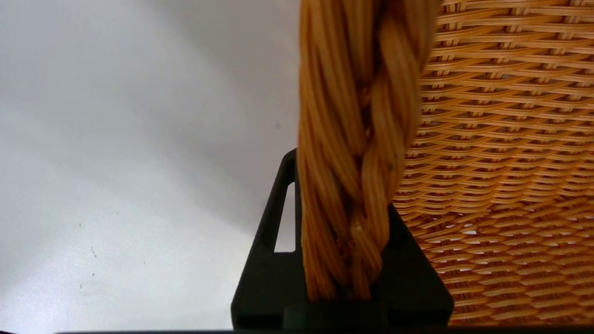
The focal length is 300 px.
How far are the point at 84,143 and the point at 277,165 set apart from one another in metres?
0.089

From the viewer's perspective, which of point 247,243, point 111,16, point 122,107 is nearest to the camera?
point 111,16

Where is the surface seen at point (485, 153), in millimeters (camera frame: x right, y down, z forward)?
(89, -8, 145)

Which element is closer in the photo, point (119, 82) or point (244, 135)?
point (119, 82)

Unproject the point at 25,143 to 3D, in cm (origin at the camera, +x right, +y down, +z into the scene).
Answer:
(-12.3, -1.2, 13.2)

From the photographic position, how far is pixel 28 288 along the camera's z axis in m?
0.193

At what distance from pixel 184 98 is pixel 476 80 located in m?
0.123

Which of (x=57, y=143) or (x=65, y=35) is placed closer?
(x=65, y=35)

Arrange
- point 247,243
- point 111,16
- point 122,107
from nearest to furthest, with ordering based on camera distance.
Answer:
point 111,16 → point 122,107 → point 247,243

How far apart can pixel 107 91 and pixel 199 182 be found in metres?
0.059

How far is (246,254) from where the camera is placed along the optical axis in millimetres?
200

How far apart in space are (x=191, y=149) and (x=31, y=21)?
0.071 metres

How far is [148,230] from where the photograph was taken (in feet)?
0.574

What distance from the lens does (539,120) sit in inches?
5.35

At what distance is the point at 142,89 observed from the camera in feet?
0.405

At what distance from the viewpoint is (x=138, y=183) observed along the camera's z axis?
0.153m

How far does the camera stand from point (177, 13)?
0.354 feet

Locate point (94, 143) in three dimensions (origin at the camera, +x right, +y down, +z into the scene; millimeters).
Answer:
(-95, -13, 136)

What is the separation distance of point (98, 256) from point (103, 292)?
0.041m

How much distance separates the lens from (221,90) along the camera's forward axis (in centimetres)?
12.8

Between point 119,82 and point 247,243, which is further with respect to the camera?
point 247,243

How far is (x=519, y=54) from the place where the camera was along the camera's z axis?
0.118m
